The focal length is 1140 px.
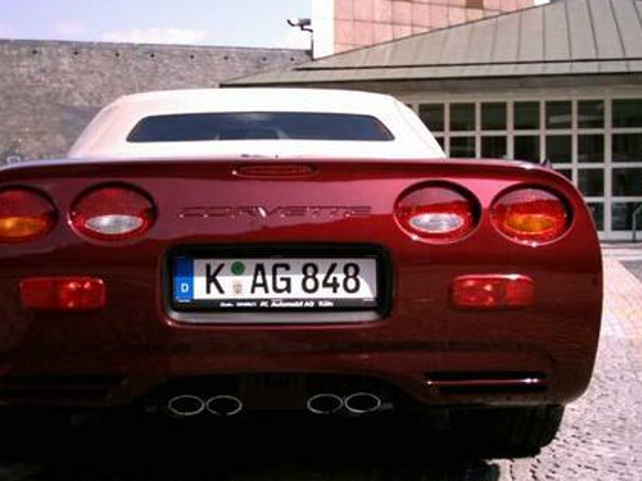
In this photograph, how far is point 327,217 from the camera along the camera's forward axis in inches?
131

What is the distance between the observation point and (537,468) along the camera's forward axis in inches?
156

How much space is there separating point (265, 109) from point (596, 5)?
76.1ft

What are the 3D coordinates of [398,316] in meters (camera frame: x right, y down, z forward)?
(0.22, 0.22, 3.30)

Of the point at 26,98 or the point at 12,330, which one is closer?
the point at 12,330

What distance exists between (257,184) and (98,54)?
3855 centimetres

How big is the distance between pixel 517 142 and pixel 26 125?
19818 mm

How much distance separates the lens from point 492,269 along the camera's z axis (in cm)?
335

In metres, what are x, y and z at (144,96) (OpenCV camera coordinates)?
(-0.78, -0.64, 5.02)

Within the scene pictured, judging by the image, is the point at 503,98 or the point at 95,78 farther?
the point at 95,78

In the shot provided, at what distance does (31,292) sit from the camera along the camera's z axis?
3.30 metres

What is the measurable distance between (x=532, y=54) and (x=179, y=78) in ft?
62.6

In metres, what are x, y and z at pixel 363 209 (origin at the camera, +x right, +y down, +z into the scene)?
(0.12, -0.09, 3.33)

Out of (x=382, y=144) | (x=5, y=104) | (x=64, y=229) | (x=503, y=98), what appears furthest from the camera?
(x=5, y=104)

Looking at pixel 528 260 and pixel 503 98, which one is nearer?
pixel 528 260

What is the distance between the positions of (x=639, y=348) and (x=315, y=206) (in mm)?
4317

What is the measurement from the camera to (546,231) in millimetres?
3454

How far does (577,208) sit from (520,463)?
3.39 ft

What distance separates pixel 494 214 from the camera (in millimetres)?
3410

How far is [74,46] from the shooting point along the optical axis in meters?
40.6

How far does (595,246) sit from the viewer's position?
3.47 meters

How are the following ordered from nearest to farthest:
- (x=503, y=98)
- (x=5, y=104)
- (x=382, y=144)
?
1. (x=382, y=144)
2. (x=503, y=98)
3. (x=5, y=104)

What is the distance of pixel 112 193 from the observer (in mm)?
3371
